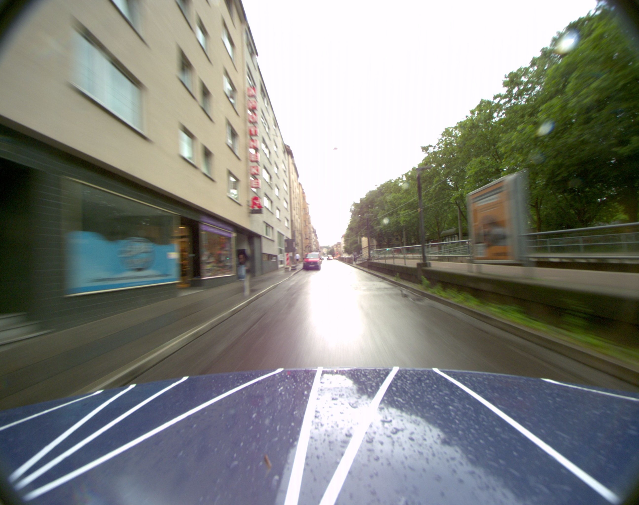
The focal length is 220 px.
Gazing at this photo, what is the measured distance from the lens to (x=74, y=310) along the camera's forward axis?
4461 millimetres

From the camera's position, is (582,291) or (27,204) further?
(582,291)

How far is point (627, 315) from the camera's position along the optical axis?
120 inches

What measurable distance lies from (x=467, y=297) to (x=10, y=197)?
9.81 metres

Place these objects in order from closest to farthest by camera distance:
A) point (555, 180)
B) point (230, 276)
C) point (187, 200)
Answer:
1. point (187, 200)
2. point (230, 276)
3. point (555, 180)

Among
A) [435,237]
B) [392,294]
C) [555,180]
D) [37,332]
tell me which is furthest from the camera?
[435,237]

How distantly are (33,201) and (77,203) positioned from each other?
5.19 ft

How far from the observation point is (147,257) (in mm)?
6369

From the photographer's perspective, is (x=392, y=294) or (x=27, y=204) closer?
(x=27, y=204)

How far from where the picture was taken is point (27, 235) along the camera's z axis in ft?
12.8

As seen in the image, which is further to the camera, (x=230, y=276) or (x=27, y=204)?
(x=230, y=276)

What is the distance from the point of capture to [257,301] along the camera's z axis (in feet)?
26.6

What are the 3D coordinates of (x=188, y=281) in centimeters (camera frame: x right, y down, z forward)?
(-643, 128, 1095)

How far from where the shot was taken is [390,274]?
1295 centimetres

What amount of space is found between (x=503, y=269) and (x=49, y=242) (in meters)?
8.99

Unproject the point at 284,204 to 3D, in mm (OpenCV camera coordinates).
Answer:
(-4809, -6691, 29449)

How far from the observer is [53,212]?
423 cm

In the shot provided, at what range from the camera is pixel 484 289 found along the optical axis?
5.49 metres

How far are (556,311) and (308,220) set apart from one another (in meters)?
60.5

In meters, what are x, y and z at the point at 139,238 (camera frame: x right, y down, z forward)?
(-7.52, -0.68, 9.33)

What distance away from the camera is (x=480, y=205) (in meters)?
5.60

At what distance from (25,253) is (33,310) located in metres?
1.01

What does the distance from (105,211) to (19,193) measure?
354 centimetres
